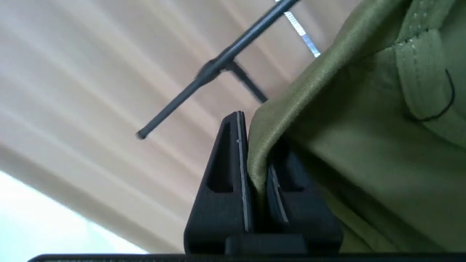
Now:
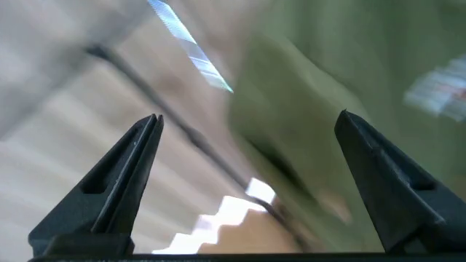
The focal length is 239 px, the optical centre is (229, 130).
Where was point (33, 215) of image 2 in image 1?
[159, 194]
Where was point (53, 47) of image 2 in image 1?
[185, 57]
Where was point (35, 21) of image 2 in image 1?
[174, 36]
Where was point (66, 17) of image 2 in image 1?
[197, 30]
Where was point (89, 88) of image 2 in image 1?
[209, 92]
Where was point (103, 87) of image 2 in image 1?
[221, 92]
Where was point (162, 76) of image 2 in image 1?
[276, 81]
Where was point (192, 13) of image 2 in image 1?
[315, 14]
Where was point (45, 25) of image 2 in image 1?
[181, 39]
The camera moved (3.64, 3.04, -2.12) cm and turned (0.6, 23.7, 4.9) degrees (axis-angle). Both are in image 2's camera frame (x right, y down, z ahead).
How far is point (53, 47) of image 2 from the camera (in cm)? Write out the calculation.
Same point in image 1: (185, 57)
Lens distortion: small
With the camera's turn undone = (185, 57) rotated by (-0.6, -23.7, -4.9) degrees = (60, 55)
Parallax in y = 55 - 47 = 8 px, too small to triangulate
Estimated depth ≈ 62.8 cm
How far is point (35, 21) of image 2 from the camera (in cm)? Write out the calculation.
Same point in image 1: (174, 36)
Lens distortion: small
With the camera's turn undone = (174, 36) rotated by (-0.6, -23.7, -4.9) degrees = (41, 29)
Parallax in y = 29 - 21 = 8 px, too small to triangulate
Estimated depth ≈ 58.7 cm
